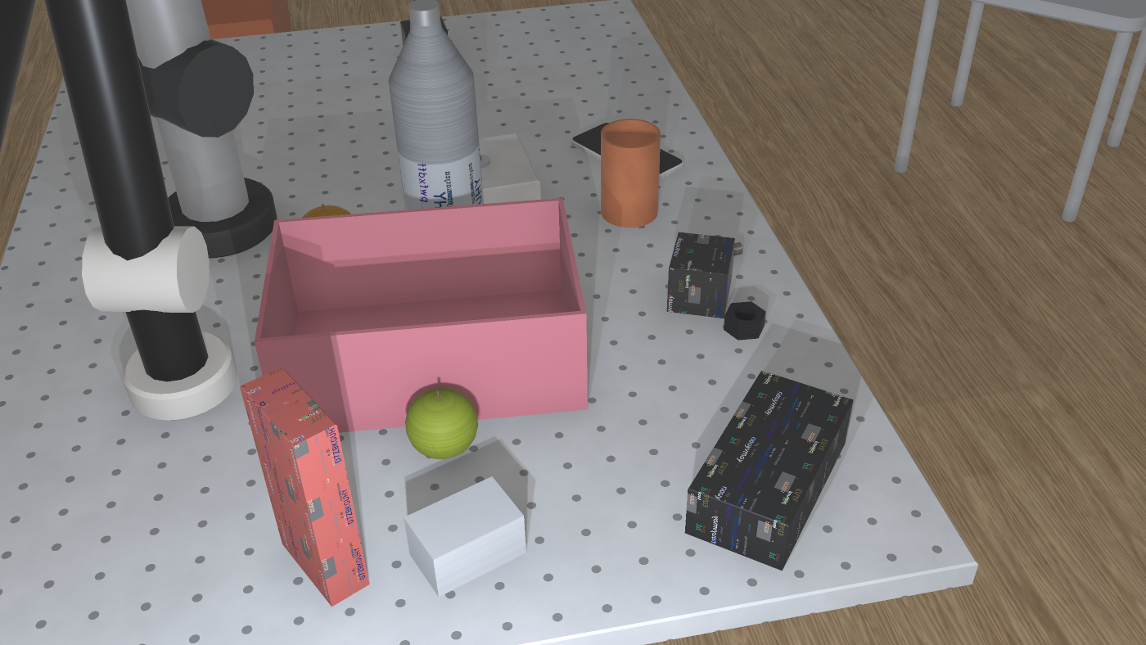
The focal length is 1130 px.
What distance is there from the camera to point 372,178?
145.6 centimetres

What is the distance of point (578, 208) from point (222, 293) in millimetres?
434

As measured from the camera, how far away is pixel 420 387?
1065 mm

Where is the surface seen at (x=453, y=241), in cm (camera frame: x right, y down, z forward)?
(-12.7, -8.6, 120.2)

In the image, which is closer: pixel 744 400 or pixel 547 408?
pixel 744 400

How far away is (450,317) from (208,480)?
311 mm

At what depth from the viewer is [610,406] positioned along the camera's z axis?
1.111m

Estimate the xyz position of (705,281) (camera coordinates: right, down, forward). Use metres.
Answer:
(0.140, -0.044, 1.191)

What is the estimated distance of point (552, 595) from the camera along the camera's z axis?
933 mm

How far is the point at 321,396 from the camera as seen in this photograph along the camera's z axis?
3.471ft

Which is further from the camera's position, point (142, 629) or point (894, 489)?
point (894, 489)

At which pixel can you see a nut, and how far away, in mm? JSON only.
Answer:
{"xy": [744, 320], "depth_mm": 1181}

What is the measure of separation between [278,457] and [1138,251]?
80.65 inches

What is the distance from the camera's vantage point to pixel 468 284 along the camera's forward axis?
4.063 feet

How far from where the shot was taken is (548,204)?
118.6 centimetres

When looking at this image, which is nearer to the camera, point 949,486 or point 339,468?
point 339,468

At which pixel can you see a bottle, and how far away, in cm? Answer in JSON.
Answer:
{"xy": [435, 116], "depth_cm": 114.5}

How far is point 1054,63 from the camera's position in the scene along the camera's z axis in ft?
9.911

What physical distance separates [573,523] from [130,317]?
0.459 m
